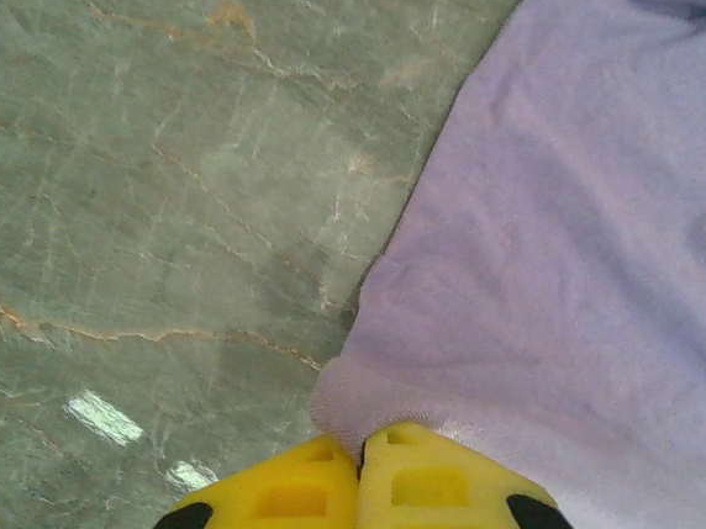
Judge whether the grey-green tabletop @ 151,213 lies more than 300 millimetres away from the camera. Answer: no
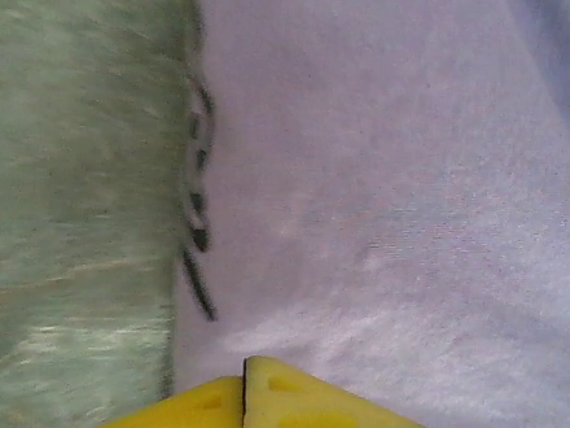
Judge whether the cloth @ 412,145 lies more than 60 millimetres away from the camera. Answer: yes
